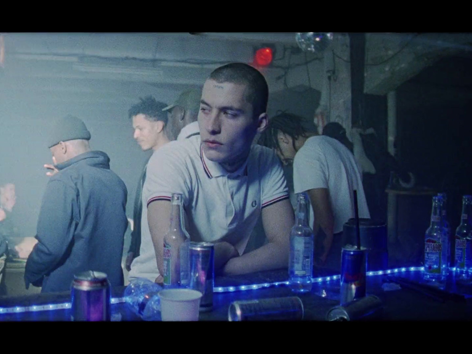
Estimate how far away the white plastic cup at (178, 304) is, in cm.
157.2
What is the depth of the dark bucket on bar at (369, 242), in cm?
241.2
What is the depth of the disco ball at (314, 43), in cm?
304.7
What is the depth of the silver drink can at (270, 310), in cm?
162.6
